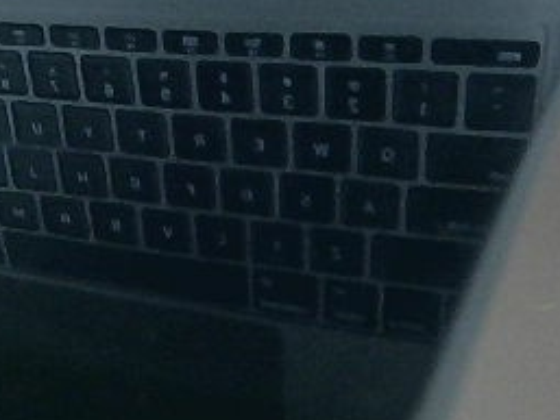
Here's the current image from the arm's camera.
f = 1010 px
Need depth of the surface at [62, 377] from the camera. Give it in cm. 7.5 centimeters
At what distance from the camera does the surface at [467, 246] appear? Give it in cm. 9.8 centimeters
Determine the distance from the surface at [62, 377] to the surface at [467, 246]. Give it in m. 0.042 meters
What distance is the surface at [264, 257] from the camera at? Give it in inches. 3.8 inches
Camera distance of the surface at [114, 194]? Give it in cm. 11.3 centimeters
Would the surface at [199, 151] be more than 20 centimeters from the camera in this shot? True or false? False
